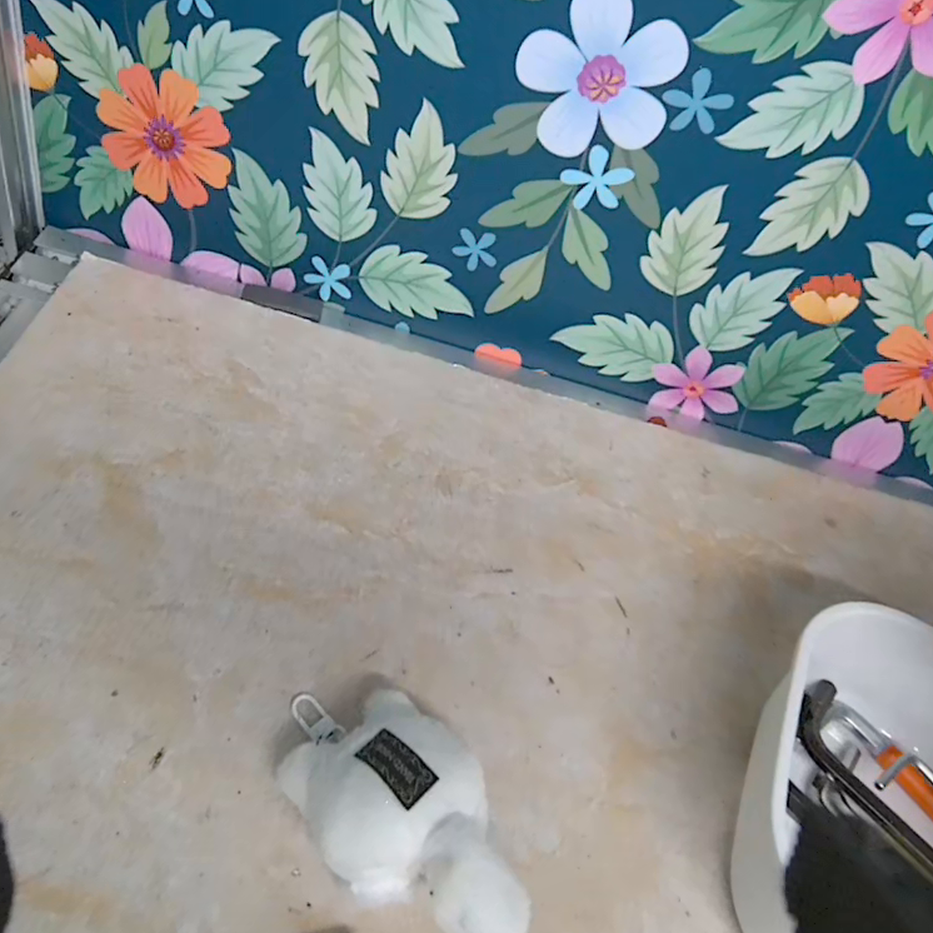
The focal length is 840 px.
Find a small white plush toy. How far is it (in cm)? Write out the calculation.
Location: (383, 786)
Endpoints: (332, 870), (483, 778)
Apparent span = sqrt((483 - 332)^2 + (870 - 778)^2) = 177 px
True span ≈ 6.4 cm
Distance = focal length * true span / apparent span = 840 * 6.4 / 177 = 30.4 cm
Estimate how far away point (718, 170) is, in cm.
46.8
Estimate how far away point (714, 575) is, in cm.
47.5
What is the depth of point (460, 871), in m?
0.301
